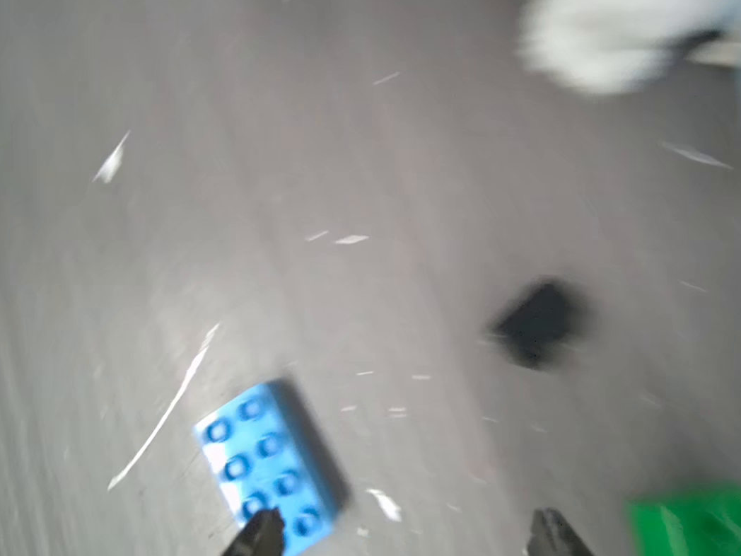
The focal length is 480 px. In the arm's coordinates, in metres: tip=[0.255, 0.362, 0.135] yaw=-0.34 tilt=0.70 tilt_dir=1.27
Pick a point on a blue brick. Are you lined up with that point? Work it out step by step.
Blue brick: pixel (249, 438)
Going straight down, the gripper lands at: (426, 449)
Offset right in the image ~ -0.074 m
Offset up in the image ~ 0.006 m
Image right, in the arm's axes = (cos(yaw), sin(yaw)) = (cos(-0.34), sin(-0.34)) = (0.943, -0.333)
Image up, in the arm's axes = (-sin(yaw), cos(yaw)) = (0.333, 0.943)
Move = offset right * image right + offset up * image up = -0.074 * (0.943, -0.333) + 0.006 * (0.333, 0.943) = (-0.068, 0.030) m
New position = tip + move = (0.255, 0.362) + (-0.068, 0.030) = (0.187, 0.392) m
Distance to move = sqrt((-0.068)**2 + 0.030**2) = 0.074 m
Lined up (within 0.02 m)? 0.074 >= 0.02, so no
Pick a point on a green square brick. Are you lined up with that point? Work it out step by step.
Green square brick: pixel (706, 532)
Going straight down, the gripper lands at: (426, 449)
Offset right in the image ~ 0.111 m
Offset up in the image ~ -0.025 m
Image right, in the arm's axes = (cos(yaw), sin(yaw)) = (cos(-0.34), sin(-0.34)) = (0.943, -0.333)
Image up, in the arm's axes = (-sin(yaw), cos(yaw)) = (0.333, 0.943)
Move = offset right * image right + offset up * image up = 0.111 * (0.943, -0.333) + (-0.025) * (0.333, 0.943) = (0.096, -0.061) m
New position = tip + move = (0.255, 0.362) + (0.096, -0.061) = (0.351, 0.301) m
Distance to move = sqrt(0.096**2 + (-0.061)**2) = 0.114 m
Lined up (within 0.02 m)? 0.114 >= 0.02, so no
